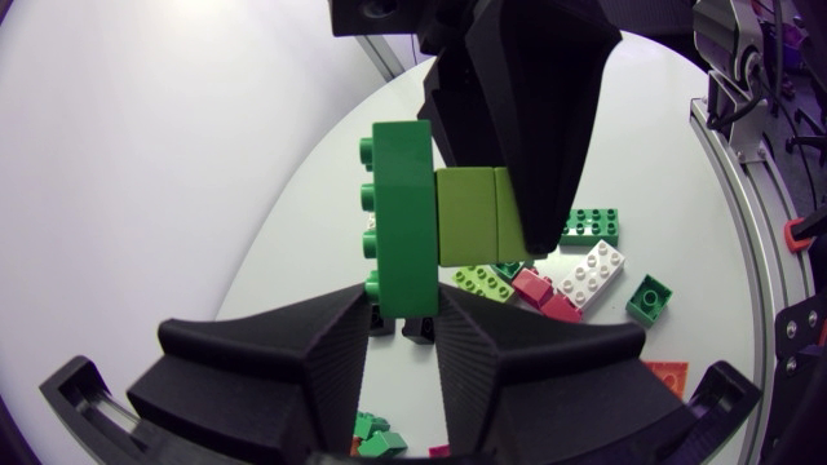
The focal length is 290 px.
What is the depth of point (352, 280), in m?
0.391
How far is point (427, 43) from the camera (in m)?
0.123
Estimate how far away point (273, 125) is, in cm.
75.6
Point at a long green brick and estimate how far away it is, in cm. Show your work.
Location: (401, 195)
Edges: (397, 123), (402, 317)
Size in the image = sqrt((402 - 397)**2 + (317 - 123)**2) = 194 px
Real size ~ 7.1 cm
Distance from the camera = focal length * real size / size in the image = 290 * 7.1 / 194 = 10.6 cm
